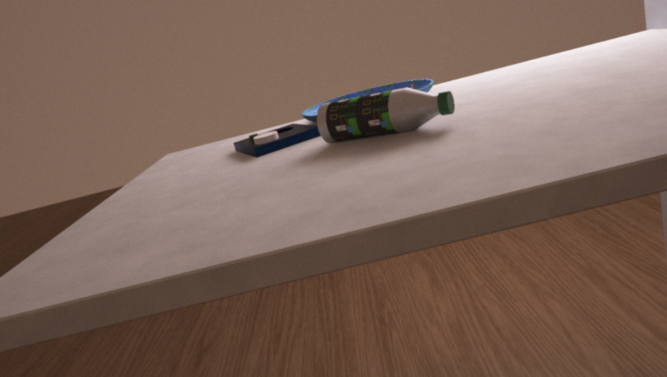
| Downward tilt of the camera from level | 16 deg |
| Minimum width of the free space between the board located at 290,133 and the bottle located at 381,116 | 64 mm |
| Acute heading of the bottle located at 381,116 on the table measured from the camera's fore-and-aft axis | 59 deg |
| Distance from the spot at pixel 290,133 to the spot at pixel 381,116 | 209 mm |
